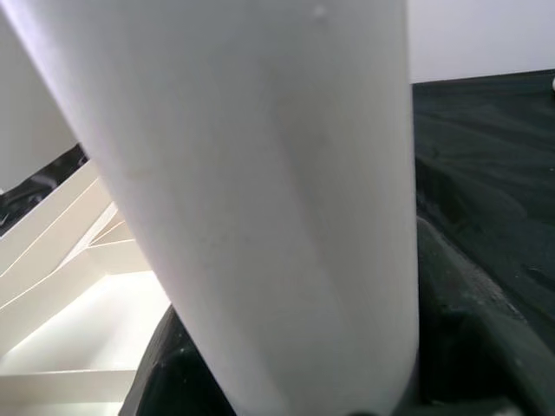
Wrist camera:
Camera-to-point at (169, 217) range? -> Roughly 5.0 centimeters from the viewpoint.
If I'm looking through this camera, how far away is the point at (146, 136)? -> Roughly 4.4 centimeters from the viewpoint.
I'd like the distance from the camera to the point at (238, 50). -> I'd say 3.9 centimeters.
